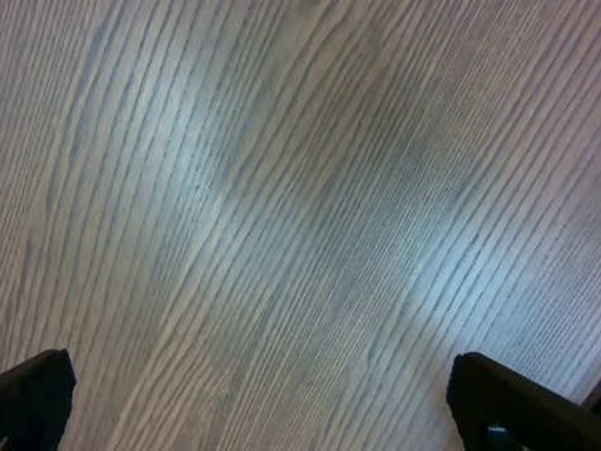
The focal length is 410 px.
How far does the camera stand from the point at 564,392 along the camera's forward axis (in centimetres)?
37.0

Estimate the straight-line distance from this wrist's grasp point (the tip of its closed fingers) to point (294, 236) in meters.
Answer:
0.221

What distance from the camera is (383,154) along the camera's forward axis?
30.5 cm

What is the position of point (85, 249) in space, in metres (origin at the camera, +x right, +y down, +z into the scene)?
(-0.167, 0.019, 0.301)

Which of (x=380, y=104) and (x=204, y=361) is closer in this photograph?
(x=380, y=104)

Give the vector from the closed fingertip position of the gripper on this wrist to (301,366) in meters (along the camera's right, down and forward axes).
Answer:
(0.009, 0.084, 0.248)

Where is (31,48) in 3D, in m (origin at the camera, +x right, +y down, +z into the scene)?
(-0.187, -0.123, 0.263)

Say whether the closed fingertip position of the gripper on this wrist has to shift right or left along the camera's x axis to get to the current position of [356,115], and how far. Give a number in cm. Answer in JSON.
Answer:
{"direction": "right", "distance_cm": 4.9}

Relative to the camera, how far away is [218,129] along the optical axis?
28.9 cm

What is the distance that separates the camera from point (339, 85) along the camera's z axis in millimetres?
290

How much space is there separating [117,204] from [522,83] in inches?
12.11

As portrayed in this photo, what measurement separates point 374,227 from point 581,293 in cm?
18.0

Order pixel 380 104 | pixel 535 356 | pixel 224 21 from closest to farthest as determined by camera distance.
pixel 224 21
pixel 380 104
pixel 535 356

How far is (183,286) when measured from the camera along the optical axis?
0.316 metres

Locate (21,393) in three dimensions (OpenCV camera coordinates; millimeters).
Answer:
(-52, 32, 71)

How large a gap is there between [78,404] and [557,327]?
1.345 feet

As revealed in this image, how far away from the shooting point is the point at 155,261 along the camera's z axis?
1.012ft

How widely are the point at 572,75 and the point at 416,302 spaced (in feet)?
0.649

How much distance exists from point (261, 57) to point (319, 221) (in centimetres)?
12.6

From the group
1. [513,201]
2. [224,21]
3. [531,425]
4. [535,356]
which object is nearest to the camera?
[531,425]

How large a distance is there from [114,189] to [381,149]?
20.0cm

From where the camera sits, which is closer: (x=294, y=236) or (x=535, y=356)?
(x=294, y=236)

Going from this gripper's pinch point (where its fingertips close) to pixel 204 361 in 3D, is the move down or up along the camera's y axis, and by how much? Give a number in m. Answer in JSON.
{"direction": "down", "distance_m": 0.079}

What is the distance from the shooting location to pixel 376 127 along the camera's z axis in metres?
0.300

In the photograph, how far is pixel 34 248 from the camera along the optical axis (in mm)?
297

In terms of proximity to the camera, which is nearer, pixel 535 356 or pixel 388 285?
pixel 388 285

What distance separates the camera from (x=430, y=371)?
355 millimetres
